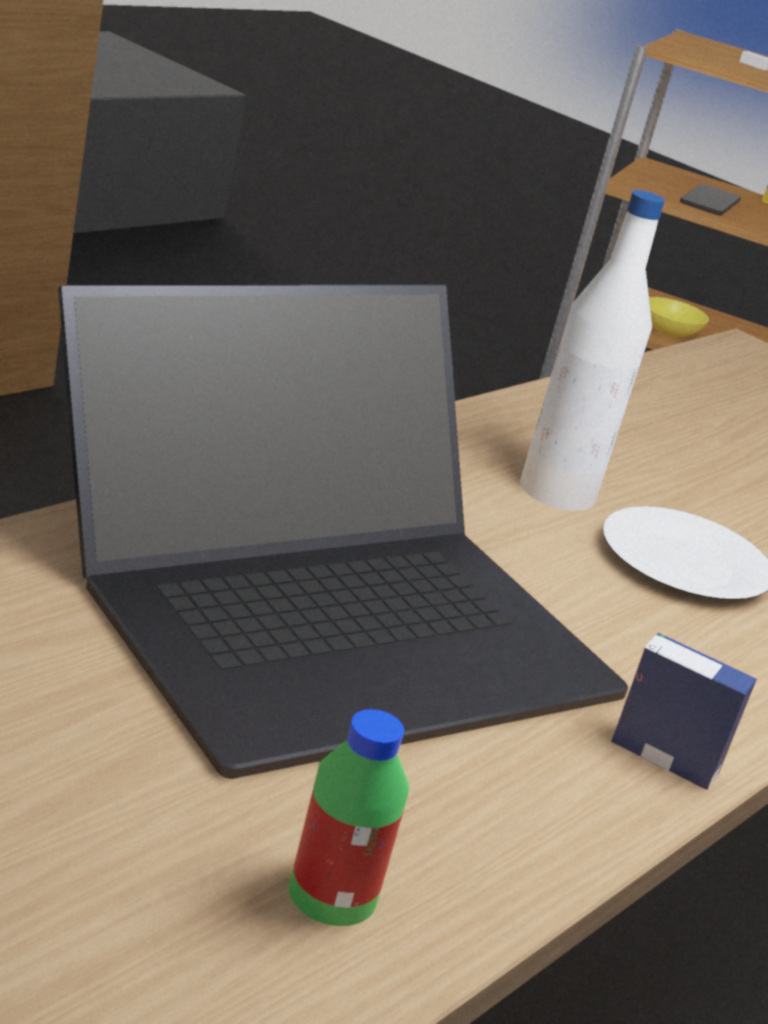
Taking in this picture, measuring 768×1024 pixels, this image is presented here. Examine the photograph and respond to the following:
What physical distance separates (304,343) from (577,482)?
0.331 meters

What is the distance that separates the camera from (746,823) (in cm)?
221.3

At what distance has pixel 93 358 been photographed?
3.777 ft

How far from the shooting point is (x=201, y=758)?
1.004 meters

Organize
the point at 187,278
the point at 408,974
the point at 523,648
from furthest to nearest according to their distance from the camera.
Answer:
the point at 187,278 → the point at 523,648 → the point at 408,974

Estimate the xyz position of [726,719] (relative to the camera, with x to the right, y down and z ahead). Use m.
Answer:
(0.241, 0.146, 1.072)

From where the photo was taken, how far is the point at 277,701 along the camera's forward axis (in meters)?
1.058

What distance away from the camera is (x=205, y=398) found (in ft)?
3.947

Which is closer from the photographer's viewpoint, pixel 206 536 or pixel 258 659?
pixel 258 659

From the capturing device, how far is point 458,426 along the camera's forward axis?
1575 millimetres

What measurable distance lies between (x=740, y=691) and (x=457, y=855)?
23.9 cm

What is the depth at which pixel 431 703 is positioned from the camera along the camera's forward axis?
1.097m

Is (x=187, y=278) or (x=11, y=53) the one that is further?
(x=187, y=278)

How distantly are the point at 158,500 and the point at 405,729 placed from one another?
0.274 meters

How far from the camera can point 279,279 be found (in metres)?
3.803

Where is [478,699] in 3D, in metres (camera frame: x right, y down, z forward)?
(0.069, 0.137, 1.115)

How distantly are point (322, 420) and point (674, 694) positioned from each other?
14.73 inches
